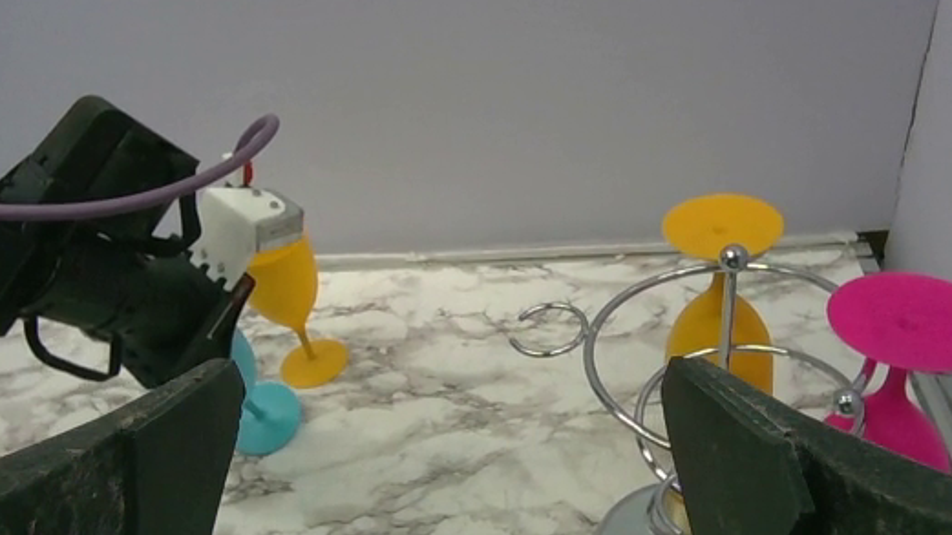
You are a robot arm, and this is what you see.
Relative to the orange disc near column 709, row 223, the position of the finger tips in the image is lower.
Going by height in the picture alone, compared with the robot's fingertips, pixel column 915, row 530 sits lower.
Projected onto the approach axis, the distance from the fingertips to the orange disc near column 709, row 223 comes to 246 mm.
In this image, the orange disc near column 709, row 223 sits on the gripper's right.
